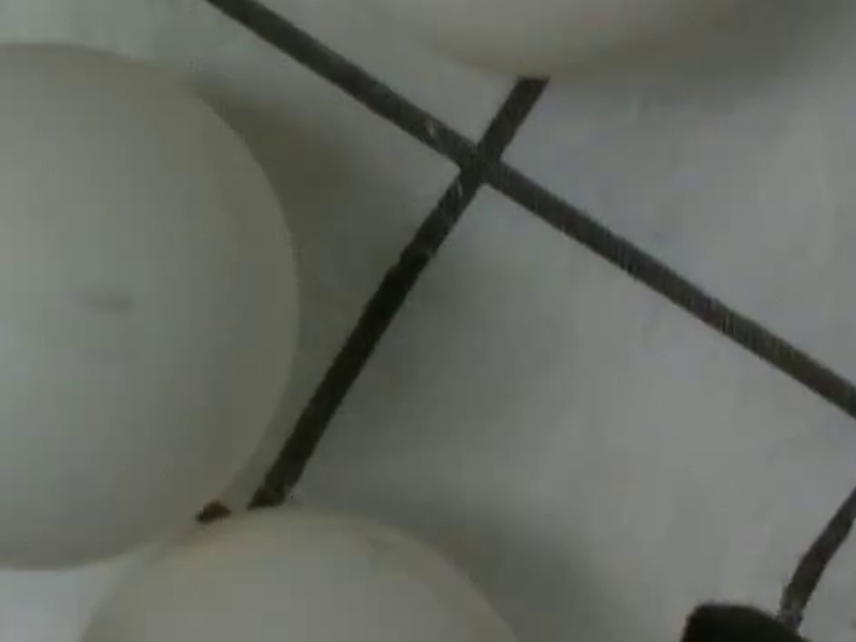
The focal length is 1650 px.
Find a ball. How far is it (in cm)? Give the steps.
Position in the image: (32, 291)
Endpoints: (34, 46), (34, 567)
Apparent size = 567 − 46 = 521 px
Actual size ≈ 3.8 cm
Distance from the camera = focal length × actual size / apparent size = 1650 × 3.8 / 521 = 12.0 cm
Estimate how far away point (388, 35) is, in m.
0.147
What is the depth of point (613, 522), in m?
0.155
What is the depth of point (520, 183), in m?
0.150
